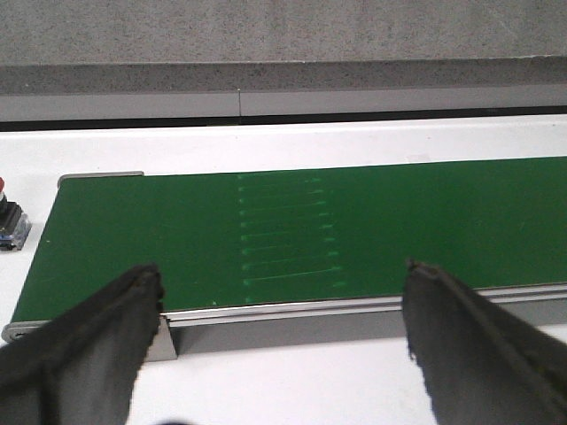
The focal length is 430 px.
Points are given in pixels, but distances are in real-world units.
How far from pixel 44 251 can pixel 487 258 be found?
14.34 inches

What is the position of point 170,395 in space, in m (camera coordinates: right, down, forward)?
(-0.090, 0.160, 0.345)

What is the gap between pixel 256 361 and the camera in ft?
1.20

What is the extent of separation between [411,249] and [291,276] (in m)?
0.10

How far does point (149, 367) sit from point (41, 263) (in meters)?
0.12

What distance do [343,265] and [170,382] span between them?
0.17 meters

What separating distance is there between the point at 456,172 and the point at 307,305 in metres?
0.22

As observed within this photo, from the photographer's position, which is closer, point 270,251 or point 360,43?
point 270,251

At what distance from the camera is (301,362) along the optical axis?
36.6 centimetres

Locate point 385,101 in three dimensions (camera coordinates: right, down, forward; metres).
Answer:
(0.139, -0.125, 0.597)

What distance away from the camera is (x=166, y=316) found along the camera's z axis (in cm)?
32.3

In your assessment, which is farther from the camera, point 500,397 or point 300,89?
point 300,89

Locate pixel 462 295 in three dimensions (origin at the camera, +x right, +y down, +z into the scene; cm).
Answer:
(3.7, 2.1, 8.9)

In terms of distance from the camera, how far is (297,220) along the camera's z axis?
38.6cm

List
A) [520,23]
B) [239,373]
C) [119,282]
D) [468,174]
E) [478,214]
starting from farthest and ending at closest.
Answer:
[520,23] → [468,174] → [478,214] → [239,373] → [119,282]

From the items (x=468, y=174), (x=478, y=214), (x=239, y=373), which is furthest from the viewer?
(x=468, y=174)

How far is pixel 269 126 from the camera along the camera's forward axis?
592mm

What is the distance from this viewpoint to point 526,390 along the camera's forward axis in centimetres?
6.7

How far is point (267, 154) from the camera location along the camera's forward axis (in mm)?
551

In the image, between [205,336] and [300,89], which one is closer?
[205,336]

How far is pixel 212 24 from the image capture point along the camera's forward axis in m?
0.58

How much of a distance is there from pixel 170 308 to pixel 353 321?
167 millimetres

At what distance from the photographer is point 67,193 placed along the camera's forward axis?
401 millimetres
